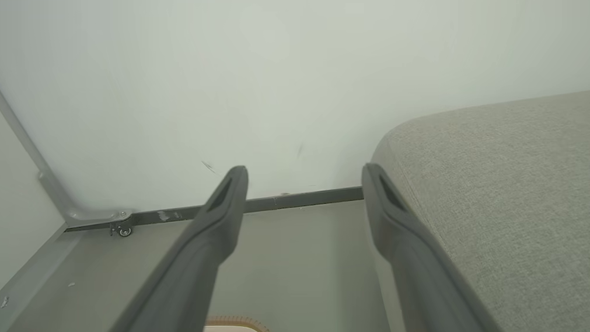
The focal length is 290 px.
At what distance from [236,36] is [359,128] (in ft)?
1.196

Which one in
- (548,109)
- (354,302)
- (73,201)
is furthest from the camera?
(73,201)

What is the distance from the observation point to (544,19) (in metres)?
0.596

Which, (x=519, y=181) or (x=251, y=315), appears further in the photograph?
(x=251, y=315)

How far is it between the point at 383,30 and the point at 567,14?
0.367m

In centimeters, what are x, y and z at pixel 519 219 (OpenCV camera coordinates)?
(19.7, 4.6, 25.0)

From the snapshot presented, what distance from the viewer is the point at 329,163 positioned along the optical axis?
2.671 ft

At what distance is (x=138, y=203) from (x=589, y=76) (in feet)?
4.061

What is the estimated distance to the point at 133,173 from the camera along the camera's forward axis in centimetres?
85.5

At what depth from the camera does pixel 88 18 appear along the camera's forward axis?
0.655m

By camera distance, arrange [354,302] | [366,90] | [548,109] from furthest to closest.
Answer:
[366,90] → [354,302] → [548,109]

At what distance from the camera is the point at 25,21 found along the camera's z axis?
26.12 inches

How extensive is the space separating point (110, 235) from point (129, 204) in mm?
130

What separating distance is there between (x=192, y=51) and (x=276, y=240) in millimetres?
516

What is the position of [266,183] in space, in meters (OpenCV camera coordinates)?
(-0.082, 0.052, 0.857)

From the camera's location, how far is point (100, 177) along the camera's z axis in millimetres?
867

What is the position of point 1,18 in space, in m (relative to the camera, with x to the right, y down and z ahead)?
(-0.689, -0.349, 0.660)

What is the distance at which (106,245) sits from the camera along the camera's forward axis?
2.893 feet

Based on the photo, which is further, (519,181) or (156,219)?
(156,219)

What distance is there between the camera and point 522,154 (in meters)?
0.313

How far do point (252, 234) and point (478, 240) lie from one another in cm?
64.6

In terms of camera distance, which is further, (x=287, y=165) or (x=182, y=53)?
(x=287, y=165)

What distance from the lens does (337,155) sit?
31.45 inches
